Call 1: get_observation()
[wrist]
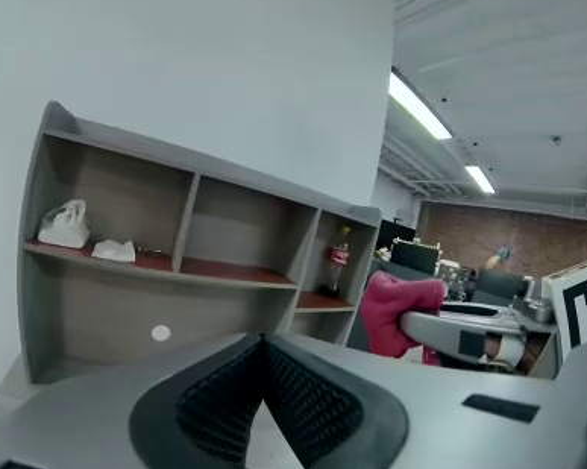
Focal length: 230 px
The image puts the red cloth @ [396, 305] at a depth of 7.8 inches.
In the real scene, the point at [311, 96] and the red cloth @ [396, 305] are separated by 27.1 inches, point to point.
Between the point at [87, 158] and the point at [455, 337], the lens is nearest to the point at [455, 337].
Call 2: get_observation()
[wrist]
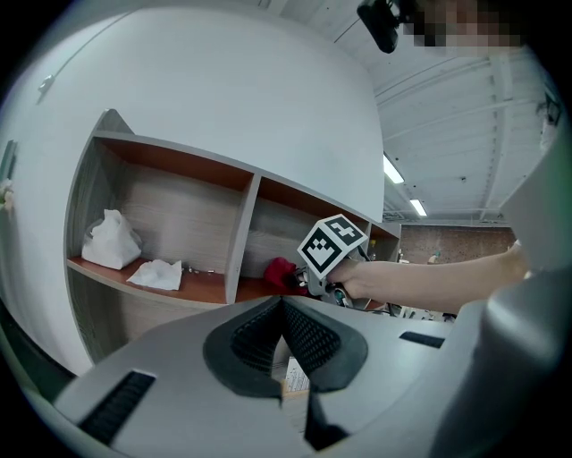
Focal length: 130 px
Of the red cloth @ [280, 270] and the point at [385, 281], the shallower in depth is the point at [385, 281].
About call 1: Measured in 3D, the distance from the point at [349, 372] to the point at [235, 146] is 23.3 inches.
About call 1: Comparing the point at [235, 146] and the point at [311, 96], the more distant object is the point at [311, 96].
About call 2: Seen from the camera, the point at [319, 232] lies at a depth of 7.8 inches.
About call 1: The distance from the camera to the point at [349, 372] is 2.9 inches.
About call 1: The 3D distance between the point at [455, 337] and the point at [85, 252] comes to 22.0 inches.
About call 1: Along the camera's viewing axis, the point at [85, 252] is 13.4 inches out.
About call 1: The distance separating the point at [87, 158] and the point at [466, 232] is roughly 260.4 inches.
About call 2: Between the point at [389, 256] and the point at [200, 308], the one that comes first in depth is the point at [200, 308].
